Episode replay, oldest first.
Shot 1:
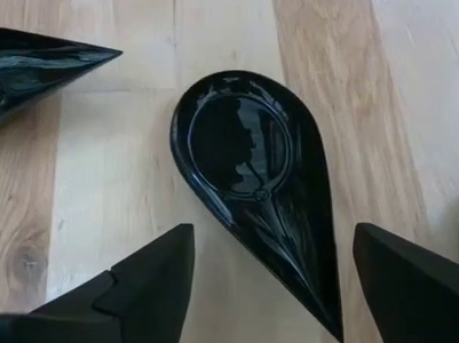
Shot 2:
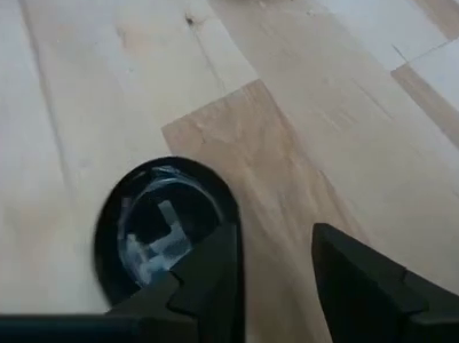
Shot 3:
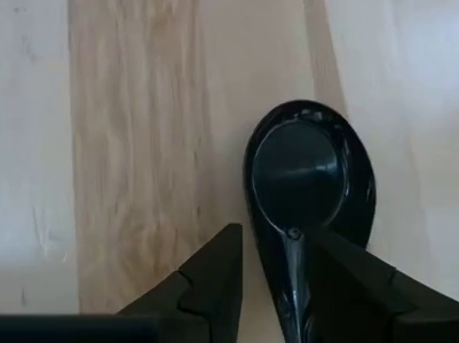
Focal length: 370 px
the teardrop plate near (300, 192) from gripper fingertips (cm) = 2.4
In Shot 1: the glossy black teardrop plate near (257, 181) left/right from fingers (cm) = 0.5 left
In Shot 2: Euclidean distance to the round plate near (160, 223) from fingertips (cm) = 4.2
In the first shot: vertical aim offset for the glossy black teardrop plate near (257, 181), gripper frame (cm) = 1.5 up
